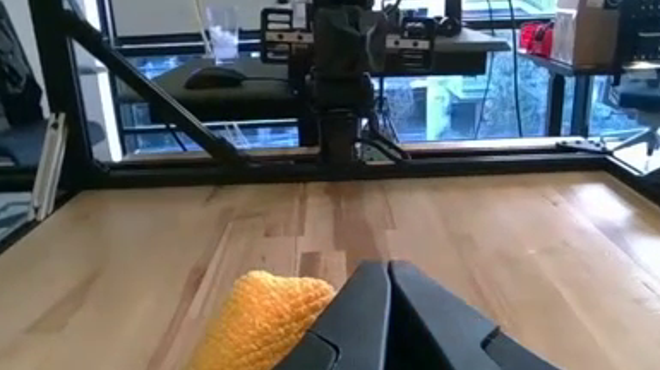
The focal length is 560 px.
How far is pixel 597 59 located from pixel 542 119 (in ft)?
2.76

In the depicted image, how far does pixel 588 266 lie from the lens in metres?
0.50

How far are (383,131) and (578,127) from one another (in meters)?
2.88

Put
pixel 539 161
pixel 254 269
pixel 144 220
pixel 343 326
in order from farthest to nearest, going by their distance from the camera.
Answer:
pixel 539 161 → pixel 144 220 → pixel 254 269 → pixel 343 326

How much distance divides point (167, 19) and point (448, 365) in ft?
11.69

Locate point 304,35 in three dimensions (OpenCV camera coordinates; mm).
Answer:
(-27, -158, 591)

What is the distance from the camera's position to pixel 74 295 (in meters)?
0.49

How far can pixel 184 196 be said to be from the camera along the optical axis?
2.410 ft

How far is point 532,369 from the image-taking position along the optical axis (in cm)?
6.4

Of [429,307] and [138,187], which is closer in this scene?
[429,307]

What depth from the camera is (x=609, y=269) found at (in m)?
0.50

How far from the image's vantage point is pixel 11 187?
777 mm

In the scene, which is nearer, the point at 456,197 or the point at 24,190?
the point at 456,197

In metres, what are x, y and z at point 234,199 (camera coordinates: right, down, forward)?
(-0.122, 0.019, 0.713)

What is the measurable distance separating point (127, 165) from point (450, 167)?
464 millimetres

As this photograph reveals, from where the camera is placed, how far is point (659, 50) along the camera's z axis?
221.6 centimetres

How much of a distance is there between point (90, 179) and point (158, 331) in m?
0.41

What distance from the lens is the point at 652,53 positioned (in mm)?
2225

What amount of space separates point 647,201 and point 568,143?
193 millimetres

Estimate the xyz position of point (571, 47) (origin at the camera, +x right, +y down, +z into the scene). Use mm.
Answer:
(1008, -575, 2300)

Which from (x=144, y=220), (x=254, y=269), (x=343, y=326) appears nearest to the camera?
(x=343, y=326)

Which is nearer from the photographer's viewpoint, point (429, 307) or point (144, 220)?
point (429, 307)

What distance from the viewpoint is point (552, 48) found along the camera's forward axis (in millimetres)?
2546
